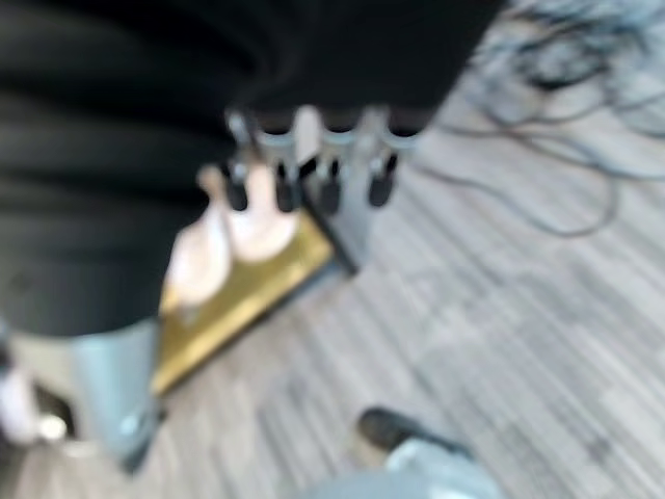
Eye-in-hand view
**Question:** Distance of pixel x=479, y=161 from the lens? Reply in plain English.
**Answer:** Pixel x=479, y=161 lies at roughly 77.6 centimeters from the camera.

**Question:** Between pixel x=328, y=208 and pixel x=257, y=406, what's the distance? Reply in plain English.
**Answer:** The estimated distance from pixel x=257, y=406 to pixel x=328, y=208 is 64.0 centimeters.

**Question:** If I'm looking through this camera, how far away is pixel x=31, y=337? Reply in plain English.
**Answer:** The depth of pixel x=31, y=337 is 9.5 centimeters.

